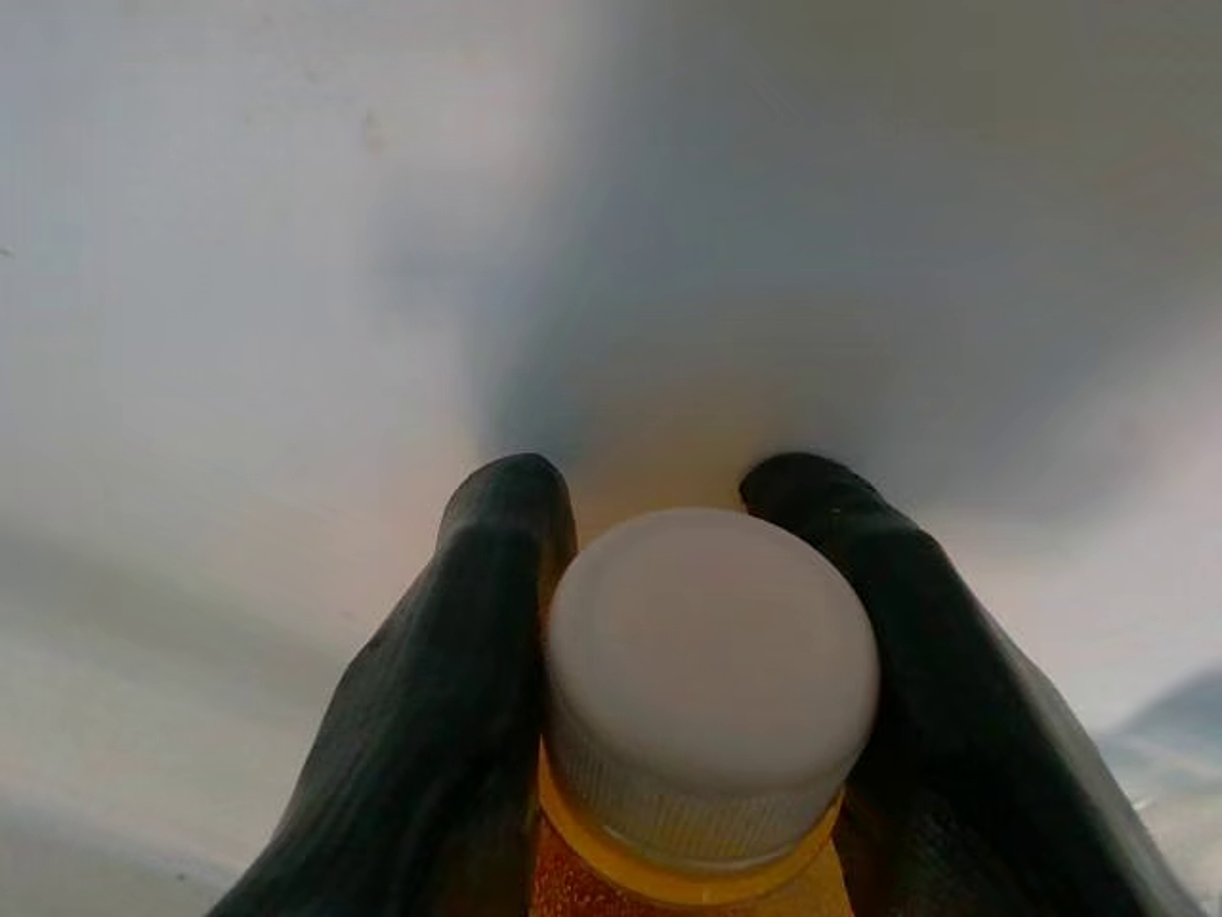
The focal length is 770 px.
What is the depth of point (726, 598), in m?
0.067
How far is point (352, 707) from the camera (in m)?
0.061
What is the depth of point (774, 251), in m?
0.083
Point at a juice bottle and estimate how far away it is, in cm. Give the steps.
Location: (705, 690)
Opposite edges: (550, 710), (873, 719)
Apparent size = √((873 − 550)² + (719 − 710)²) = 323 px
Actual size ≈ 2.6 cm
Distance from the camera = focal length × actual size / apparent size = 770 × 2.6 / 323 = 6.2 cm
